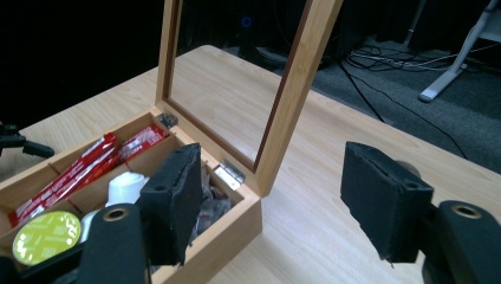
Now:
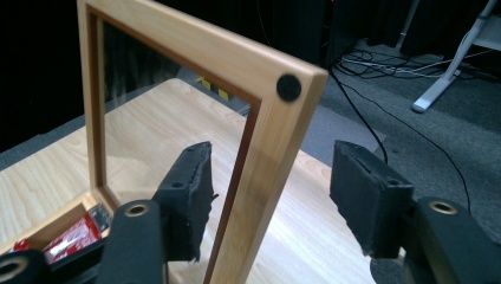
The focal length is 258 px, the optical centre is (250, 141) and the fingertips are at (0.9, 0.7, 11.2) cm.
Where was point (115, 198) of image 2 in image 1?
[180, 105]
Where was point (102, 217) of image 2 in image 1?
[167, 121]
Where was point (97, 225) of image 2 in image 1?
[163, 127]
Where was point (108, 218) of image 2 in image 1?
[173, 120]
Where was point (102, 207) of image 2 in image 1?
[167, 114]
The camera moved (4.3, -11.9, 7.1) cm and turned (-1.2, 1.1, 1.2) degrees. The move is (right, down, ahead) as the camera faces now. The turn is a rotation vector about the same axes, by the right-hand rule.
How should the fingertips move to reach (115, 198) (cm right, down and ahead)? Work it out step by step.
In image 1: (180, 105)
Lens distortion: small
Without the rotation = (180, 105) rotated by (1.2, -1.1, -1.2) degrees = (174, 101)
Parallax in y = 101 − 198 = -97 px
Pixels from centre = 101 − 141 = -40 px
Depth = (focal length × move down − pixels from centre × move ahead) ÷ parallax = (258 × (-11.9) − (-40) × 7.1) ÷ (-97) = (-3070.2 − (-284)) ÷ (-97) = -2786.2 ÷ (-97) = 28.7 cm
Right of the camera = (x − centre x) × depth ÷ focal length = (115 − 250) × 28.7 ÷ 258 = -15.0 cm
Down from the camera = (y − centre y) × depth ÷ focal length = (198 − 141) × 28.7 ÷ 258 = 6.3 cm
Offset = (right, down, depth) − fingertips = (-15.0, 6.3, 28.7) − (0.9, 0.7, 11.2) = (-15.9, 5.6, 17.5) cm
Is that point where the fingertips would close? no
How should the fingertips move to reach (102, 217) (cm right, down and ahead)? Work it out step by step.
In image 1: (167, 121)
Lens distortion: small
Without the rotation = (167, 121) rotated by (1.2, -1.1, -1.2) degrees = (161, 117)
Parallax in y = 117 − 217 = -100 px
Pixels from centre = 117 − 141 = -24 px
Depth = (focal length × move down − pixels from centre × move ahead) ÷ parallax = (258 × (-11.9) − (-24) × 7.1) ÷ (-100) = (-3070.2 − (-170.4)) ÷ (-100) = -2899.8 ÷ (-100) = 29.0 cm
Right of the camera ≈ -16.8 cm
Down from the camera ≈ 8.6 cm
Offset = (right, down, depth) − fingertips = (-16.8, 8.6, 29.0) − (0.9, 0.7, 11.2) = (-17.7, 7.9, 17.8) cm
Is that point where the fingertips would close? no
